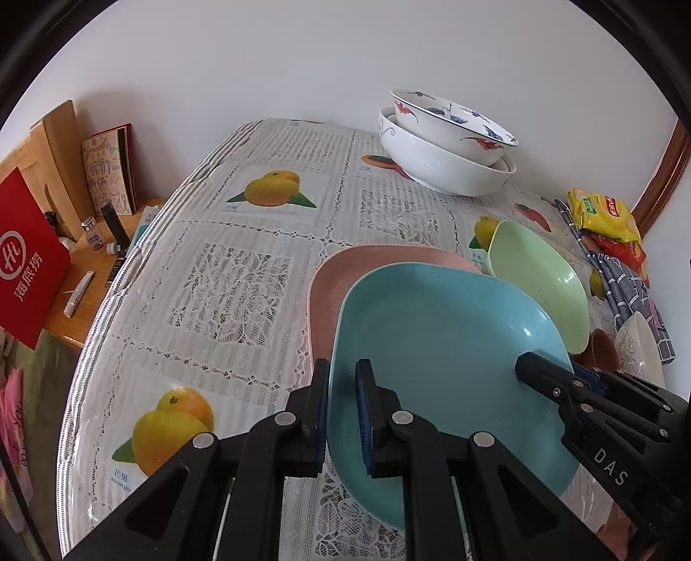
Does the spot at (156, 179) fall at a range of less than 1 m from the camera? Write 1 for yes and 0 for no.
1
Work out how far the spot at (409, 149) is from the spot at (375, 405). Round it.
Around 0.26 m.
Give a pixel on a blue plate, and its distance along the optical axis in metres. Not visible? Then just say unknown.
(445, 345), 0.15 m
